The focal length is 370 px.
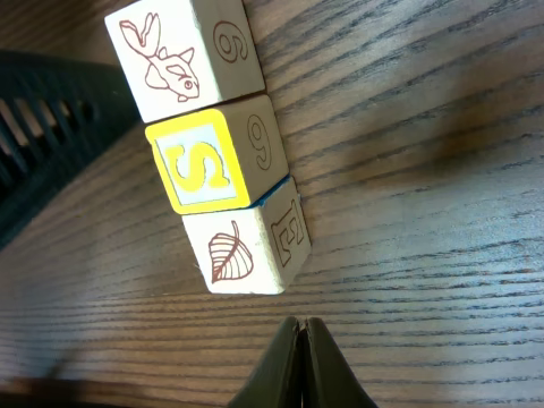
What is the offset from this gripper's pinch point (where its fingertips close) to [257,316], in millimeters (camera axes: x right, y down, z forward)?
(-14, 18, 78)

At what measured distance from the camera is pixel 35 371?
29.3 centimetres

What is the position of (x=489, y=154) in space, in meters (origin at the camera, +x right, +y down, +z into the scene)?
(0.065, -0.015, 0.105)

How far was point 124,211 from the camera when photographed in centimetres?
18.1

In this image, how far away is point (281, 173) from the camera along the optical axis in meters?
0.13

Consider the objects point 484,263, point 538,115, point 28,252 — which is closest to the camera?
point 538,115

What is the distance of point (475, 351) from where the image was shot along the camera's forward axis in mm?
133

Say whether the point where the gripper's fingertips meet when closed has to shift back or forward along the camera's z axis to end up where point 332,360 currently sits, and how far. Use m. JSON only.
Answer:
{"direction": "back", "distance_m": 0.027}

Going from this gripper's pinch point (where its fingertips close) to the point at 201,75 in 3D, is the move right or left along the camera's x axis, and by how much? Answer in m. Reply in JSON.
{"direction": "left", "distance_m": 0.027}

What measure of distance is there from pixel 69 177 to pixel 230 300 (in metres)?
0.09

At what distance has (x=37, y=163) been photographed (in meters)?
0.11

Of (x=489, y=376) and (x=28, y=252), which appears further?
(x=28, y=252)

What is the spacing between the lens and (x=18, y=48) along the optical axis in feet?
0.55

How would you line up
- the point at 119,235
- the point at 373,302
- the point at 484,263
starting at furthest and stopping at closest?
1. the point at 119,235
2. the point at 373,302
3. the point at 484,263

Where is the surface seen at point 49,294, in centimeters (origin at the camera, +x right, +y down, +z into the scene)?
(-13.8, 5.6, 23.9)

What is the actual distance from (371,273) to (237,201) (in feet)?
0.20

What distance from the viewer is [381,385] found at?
0.518 ft

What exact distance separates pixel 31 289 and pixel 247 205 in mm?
207

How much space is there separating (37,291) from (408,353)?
22.6 cm

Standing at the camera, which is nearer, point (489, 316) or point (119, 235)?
point (489, 316)

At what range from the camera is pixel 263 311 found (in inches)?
6.67

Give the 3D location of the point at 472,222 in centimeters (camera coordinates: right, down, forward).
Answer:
(6.6, 0.6, 11.5)

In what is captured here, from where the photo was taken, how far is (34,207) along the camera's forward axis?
11.4 cm

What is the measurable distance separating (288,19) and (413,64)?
4.1 centimetres

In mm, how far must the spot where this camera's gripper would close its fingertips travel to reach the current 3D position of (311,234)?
54

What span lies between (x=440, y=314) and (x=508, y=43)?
93mm

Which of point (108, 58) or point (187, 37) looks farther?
point (108, 58)
